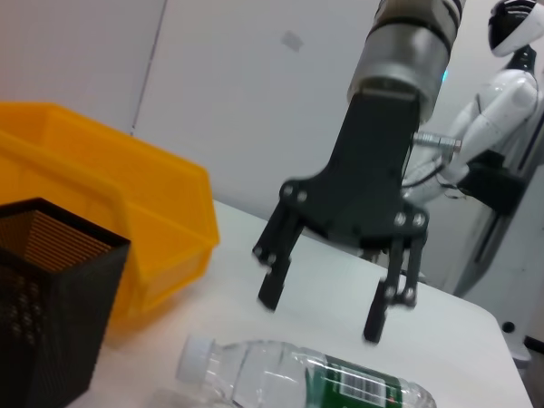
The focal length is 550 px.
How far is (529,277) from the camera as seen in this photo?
204.0cm

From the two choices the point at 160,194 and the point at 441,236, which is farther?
the point at 441,236

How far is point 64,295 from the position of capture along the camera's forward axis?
285 millimetres

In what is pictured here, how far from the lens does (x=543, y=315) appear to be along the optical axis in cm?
292.6

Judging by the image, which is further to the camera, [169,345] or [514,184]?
[514,184]

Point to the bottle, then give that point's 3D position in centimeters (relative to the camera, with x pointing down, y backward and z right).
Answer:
[315, 385], at (11.8, -36.1, 2.9)

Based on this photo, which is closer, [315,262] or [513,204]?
[315,262]

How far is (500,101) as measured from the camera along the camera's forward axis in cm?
182.8

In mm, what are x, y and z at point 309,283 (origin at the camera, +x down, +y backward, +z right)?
(96, -667, 45)

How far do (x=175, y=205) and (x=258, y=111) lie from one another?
0.362m

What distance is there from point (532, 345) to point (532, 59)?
5.415ft

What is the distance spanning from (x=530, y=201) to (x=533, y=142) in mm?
206

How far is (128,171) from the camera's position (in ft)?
1.759

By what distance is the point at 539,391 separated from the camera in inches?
98.25

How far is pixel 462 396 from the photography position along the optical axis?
0.530 meters

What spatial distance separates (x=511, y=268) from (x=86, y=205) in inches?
76.11

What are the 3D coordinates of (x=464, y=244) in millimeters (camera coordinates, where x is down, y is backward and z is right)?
(161, -2221, 765)

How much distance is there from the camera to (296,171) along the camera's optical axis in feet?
2.836
